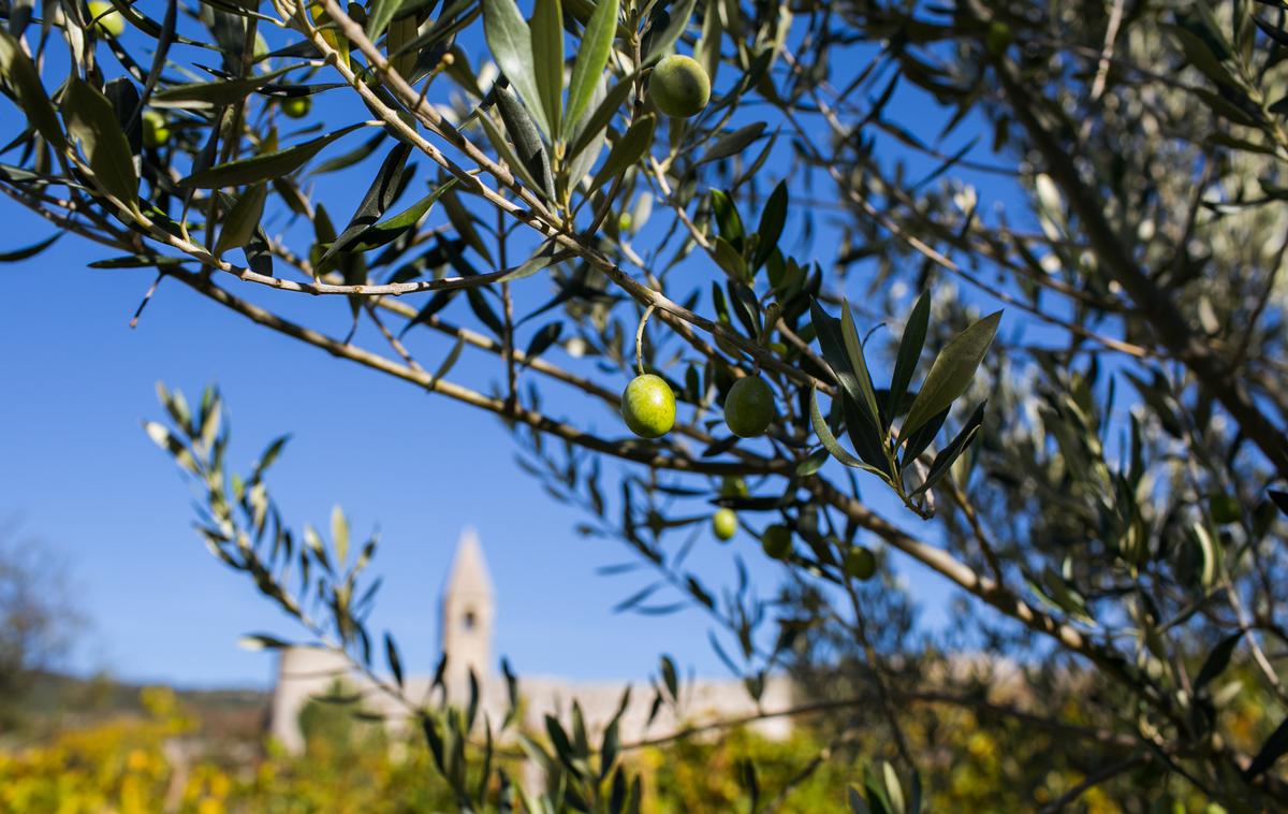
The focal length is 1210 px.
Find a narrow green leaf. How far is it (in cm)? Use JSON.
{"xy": [262, 165], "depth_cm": 37.3}
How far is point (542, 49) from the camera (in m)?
0.364
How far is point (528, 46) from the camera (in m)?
0.366
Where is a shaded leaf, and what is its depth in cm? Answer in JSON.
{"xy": [952, 372], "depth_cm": 37.2}
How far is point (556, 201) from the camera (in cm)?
37.4
